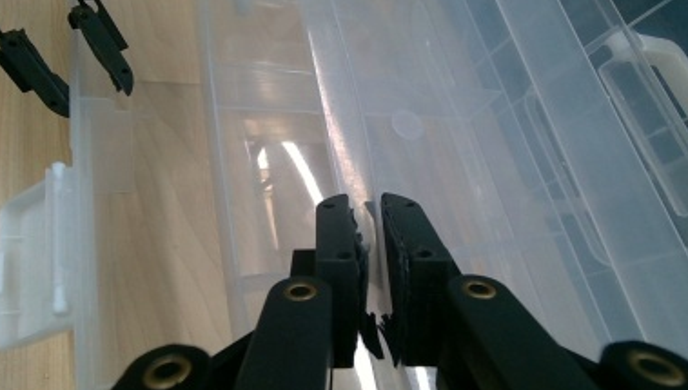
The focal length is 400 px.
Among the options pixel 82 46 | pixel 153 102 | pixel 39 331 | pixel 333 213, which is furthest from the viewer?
pixel 153 102

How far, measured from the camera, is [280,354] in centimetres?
5.6

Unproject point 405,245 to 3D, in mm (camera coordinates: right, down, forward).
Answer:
(13, 11, 83)

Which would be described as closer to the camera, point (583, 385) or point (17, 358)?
point (583, 385)

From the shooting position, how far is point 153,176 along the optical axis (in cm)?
27.0

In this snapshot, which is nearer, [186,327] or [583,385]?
[583,385]

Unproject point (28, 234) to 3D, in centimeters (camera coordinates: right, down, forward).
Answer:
(-14.8, 1.9, 17.8)

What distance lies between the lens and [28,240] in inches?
7.00

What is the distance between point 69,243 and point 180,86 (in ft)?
0.636

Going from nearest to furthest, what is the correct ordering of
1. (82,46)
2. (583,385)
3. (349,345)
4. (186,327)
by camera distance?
(583,385) → (349,345) → (82,46) → (186,327)

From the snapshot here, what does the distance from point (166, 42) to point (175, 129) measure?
0.271 feet

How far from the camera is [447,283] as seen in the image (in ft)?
0.238

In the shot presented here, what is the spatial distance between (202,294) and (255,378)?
0.220m

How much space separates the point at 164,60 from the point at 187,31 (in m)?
0.039

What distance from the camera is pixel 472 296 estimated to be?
6.9 cm

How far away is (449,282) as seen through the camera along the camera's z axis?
7.3cm

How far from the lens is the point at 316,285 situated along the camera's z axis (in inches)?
2.85

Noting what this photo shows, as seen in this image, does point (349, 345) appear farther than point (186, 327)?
No

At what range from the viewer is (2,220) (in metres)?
0.179

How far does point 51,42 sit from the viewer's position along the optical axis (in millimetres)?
279

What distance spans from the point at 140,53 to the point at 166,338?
21.8cm

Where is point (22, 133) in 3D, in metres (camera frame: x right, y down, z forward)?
(-0.208, -0.040, 0.246)
